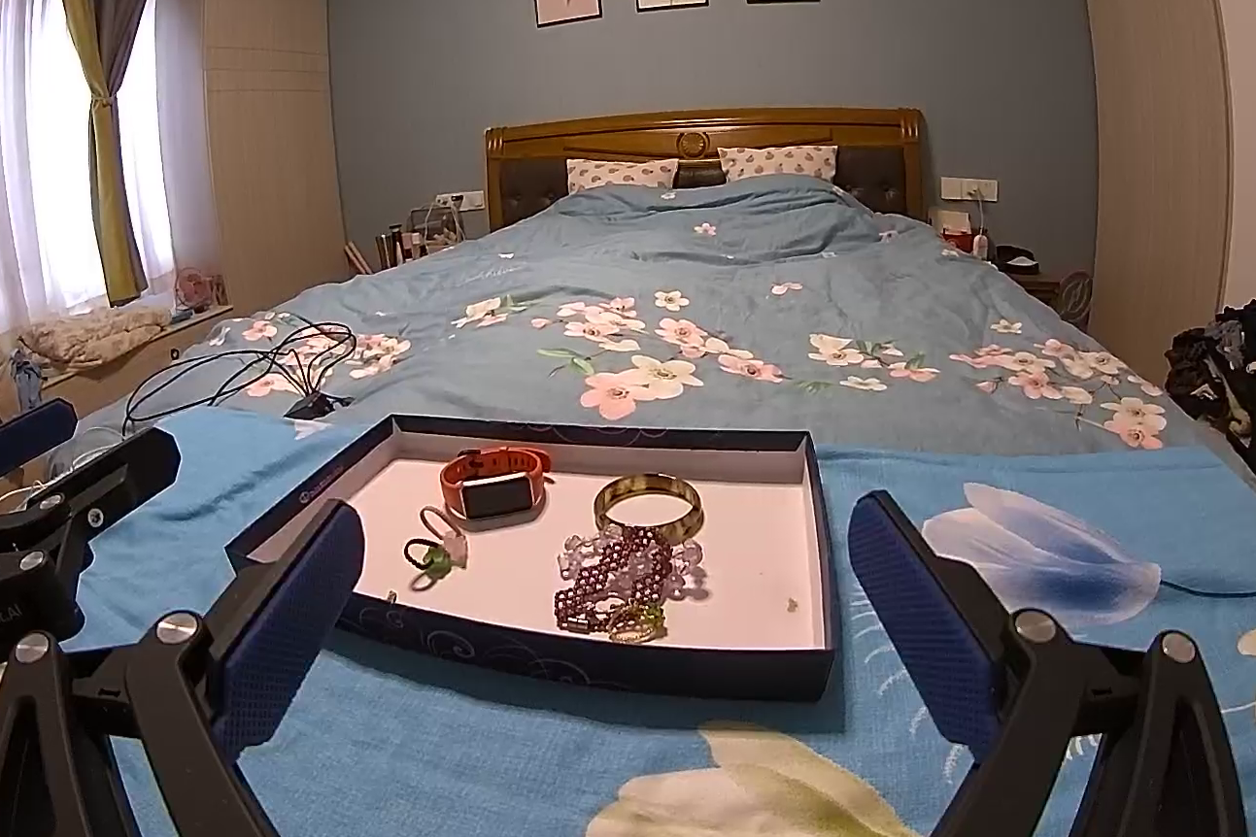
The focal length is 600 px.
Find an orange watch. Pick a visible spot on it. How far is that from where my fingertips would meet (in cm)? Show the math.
Where the fingertips would meet: pixel (607, 503), depth ≈ 12.9 cm
Orange watch: pixel (504, 479), depth ≈ 34.2 cm
Ahead = object depth − fingertip depth = 34.2 − 12.9 = 21.3 cm
Right of the fingertips ≈ -5.9 cm
Down from the fingertips ≈ 4.6 cm
Straight-line distance = √(ahead² + right² + down²) = √(21.3² + (-5.9)² + 4.6²) = 22.6 cm
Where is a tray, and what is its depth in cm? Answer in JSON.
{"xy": [758, 636], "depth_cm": 23.7}
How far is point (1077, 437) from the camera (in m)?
0.484
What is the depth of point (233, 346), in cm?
101.3
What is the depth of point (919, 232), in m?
1.611
